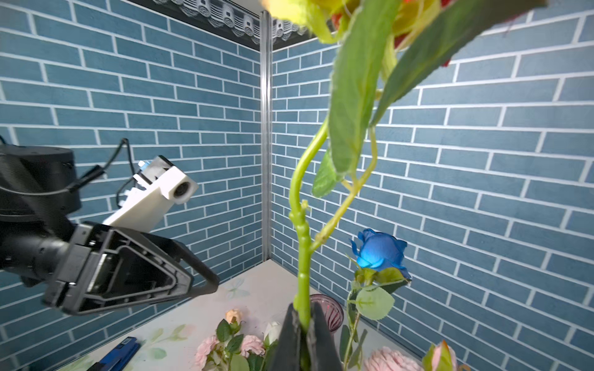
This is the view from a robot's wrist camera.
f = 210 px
farther of pixel column 63, row 238 and pixel column 499, row 45 = pixel column 499, row 45
pixel column 214, row 62 distance to camera (millimeters) = 686
depth excess of pixel column 549, row 177 over pixel column 333, row 109 (millimeters) = 320
pixel column 257, row 50 depth value (millimeters) = 790
estimated depth of pixel column 488, row 48 (millimeters) = 409
pixel column 499, row 45 ↔ pixel column 214, row 62 distance (millimeters) = 736
